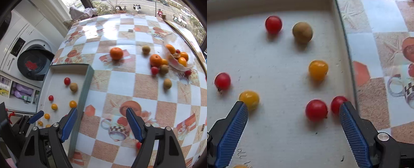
Straight-line distance, the point at (282, 43) to the yellow tomato at (249, 100): 8.3 centimetres.
From where the picture was taken, the red tomato at (222, 80) is about 16.8 centimetres away.
The point at (387, 166) sits 6.2 centimetres from the camera.
The distance of the red tomato at (222, 80) from the brown round fruit at (302, 32) is about 10.7 centimetres.
The point at (253, 30) has a depth from the camera of 20.3 centimetres.
The brown round fruit at (302, 32) lies at roughly 18.2 centimetres from the camera.
The yellow tomato at (249, 100) lies at roughly 16.2 centimetres from the camera.
The vector from the point at (253, 30) to the point at (263, 161) has a length of 16.5 centimetres.
